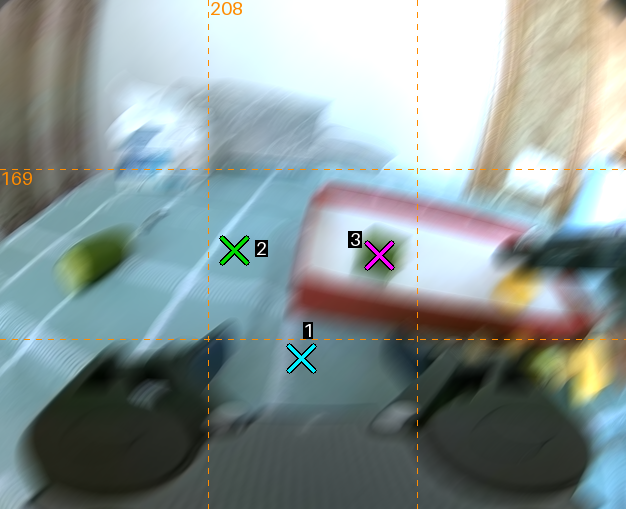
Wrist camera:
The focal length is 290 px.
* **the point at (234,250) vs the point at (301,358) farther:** The point at (234,250)
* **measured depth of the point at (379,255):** 24.5 centimetres
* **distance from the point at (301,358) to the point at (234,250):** 13.2 centimetres
